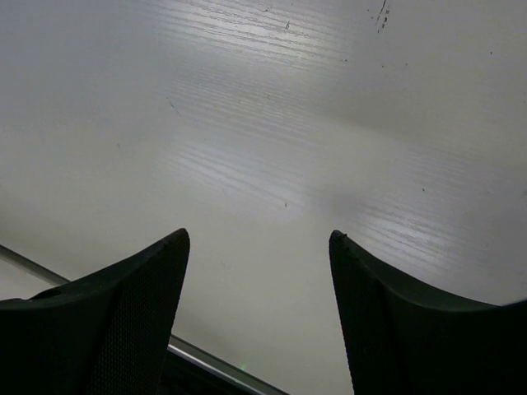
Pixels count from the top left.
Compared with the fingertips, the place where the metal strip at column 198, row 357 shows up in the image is lower.
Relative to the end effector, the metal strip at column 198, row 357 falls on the left.
